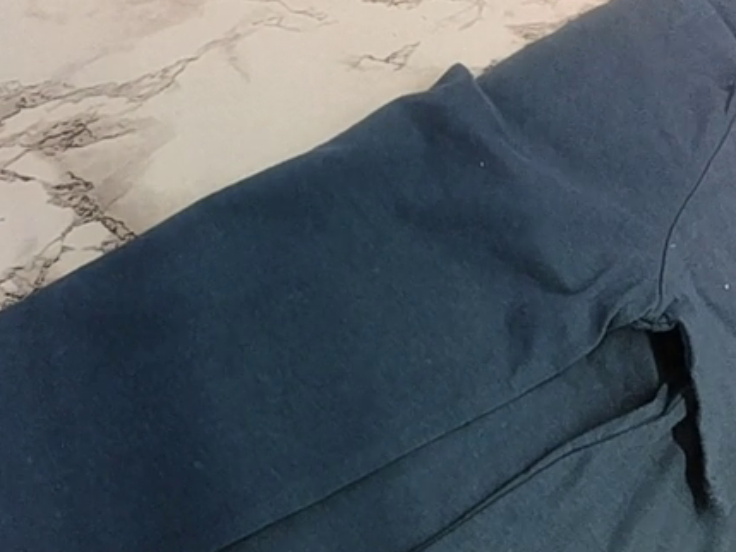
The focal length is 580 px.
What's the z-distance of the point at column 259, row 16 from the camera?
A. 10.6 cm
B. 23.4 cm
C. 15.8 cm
B
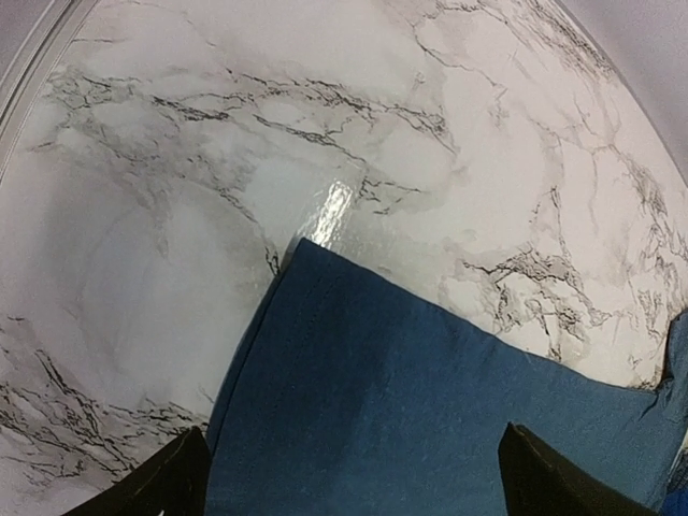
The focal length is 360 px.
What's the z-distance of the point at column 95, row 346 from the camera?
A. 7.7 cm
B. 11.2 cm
B
